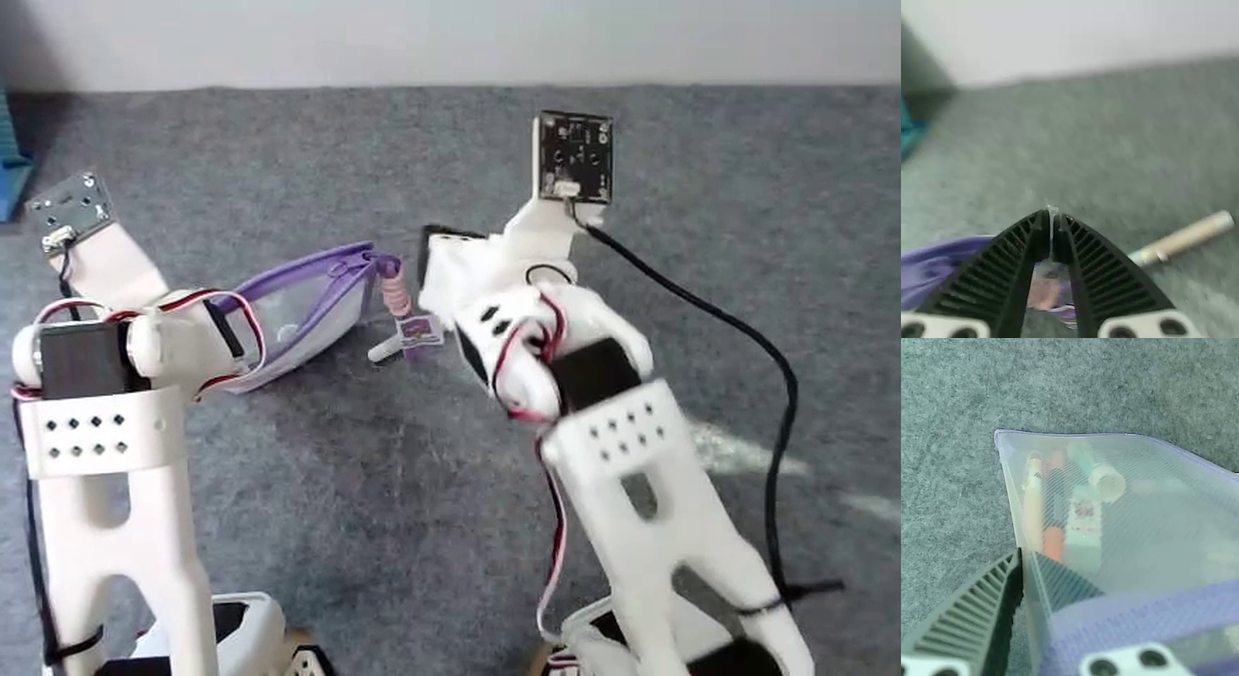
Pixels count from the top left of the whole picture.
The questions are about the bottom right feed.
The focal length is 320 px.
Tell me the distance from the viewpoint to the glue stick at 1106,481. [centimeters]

About 22.2 cm.

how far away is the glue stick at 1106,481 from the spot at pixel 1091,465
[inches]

About 0.7 in.

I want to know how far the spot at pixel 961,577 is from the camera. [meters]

About 0.251 m.

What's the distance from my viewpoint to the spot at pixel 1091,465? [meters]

About 0.230 m.

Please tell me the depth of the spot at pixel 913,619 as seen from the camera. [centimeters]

About 24.4 cm.

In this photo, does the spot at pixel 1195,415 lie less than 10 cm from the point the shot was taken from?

No.

